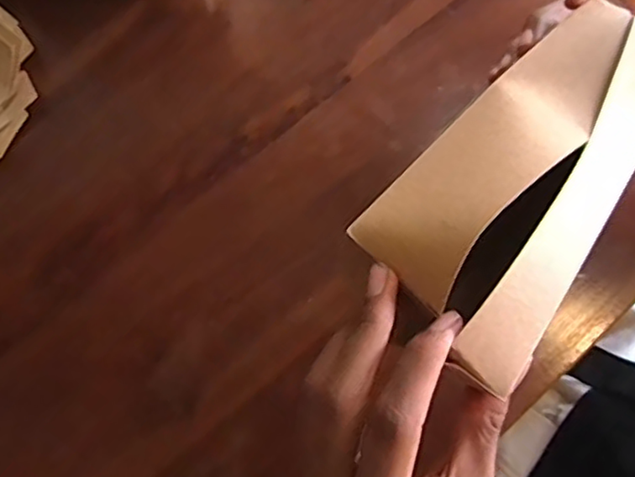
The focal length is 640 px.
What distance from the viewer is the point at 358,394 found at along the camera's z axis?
0.780ft

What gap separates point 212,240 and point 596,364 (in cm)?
29.6

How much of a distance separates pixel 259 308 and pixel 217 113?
0.146 m

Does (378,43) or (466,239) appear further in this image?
(378,43)

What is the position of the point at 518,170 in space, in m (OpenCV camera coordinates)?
(0.078, -0.026, 0.246)

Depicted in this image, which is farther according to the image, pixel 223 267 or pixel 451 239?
pixel 223 267

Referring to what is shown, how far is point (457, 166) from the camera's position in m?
0.256

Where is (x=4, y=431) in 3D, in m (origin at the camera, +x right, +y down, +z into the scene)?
(-0.203, 0.125, 0.428)

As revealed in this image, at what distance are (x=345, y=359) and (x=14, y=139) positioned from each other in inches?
13.70

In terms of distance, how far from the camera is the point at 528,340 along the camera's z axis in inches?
9.67

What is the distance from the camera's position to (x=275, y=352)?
449 millimetres

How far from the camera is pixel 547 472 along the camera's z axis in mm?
439

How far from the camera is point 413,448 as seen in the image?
22.7 centimetres

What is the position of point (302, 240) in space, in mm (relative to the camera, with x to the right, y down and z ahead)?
(-10, 1, 460)

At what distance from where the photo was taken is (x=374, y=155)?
0.460 metres

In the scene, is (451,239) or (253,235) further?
(253,235)

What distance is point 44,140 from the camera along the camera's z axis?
18.79 inches

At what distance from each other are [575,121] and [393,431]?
0.477 feet

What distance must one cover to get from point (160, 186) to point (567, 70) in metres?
0.294

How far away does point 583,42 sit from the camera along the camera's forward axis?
282mm

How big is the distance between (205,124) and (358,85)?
4.57 inches
